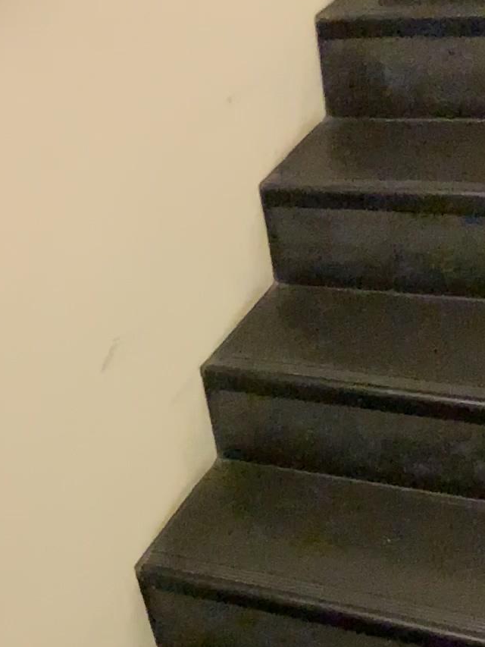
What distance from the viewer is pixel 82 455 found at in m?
1.54

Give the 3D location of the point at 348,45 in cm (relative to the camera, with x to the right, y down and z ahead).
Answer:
(17, -45, 202)

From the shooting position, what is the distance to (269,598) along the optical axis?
160 cm

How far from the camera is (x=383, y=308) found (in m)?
1.87

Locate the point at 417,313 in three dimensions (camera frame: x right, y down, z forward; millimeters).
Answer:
(265, -14, 1837)

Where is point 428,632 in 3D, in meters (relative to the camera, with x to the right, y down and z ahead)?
(0.23, 0.39, 1.49)

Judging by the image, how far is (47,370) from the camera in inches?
57.6

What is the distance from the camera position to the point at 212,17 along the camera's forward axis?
5.71 feet

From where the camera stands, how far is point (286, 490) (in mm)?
1765

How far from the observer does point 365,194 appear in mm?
1873

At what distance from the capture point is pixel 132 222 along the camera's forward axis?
160 cm

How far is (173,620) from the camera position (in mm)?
1678
